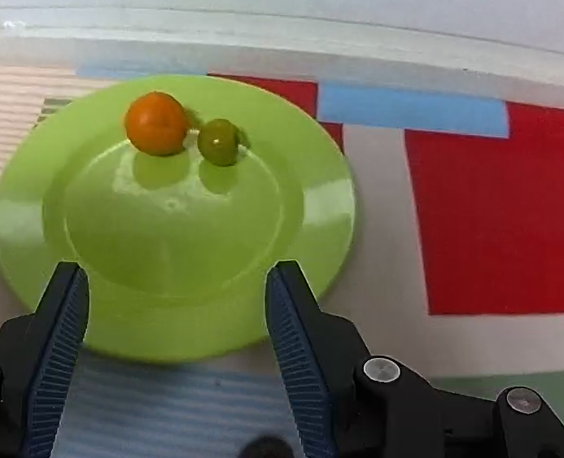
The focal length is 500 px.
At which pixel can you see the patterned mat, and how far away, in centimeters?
(528, 207), 32.7 centimeters

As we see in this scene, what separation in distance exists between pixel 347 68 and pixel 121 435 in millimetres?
286

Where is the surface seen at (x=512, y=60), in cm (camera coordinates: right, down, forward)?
(18.9, -12.2, 35.4)

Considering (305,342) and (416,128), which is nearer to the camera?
(305,342)

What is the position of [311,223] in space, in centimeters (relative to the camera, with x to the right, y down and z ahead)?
(1.7, -0.3, 28.8)

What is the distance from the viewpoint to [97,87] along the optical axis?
13.62 inches

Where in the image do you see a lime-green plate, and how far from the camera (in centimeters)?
(300, 240), 28.2 centimeters

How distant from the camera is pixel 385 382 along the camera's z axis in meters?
0.085

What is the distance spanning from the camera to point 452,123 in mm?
362

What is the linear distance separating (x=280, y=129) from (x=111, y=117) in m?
0.117

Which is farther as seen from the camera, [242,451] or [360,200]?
[360,200]

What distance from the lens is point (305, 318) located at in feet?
0.333

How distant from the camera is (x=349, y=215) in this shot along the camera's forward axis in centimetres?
28.6

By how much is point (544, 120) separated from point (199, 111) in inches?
10.96

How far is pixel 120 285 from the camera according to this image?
0.261 metres

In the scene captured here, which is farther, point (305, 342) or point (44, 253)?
point (44, 253)

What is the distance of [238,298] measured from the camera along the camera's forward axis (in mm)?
257

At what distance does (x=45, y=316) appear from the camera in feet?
0.304

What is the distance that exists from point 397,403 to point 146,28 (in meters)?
0.346
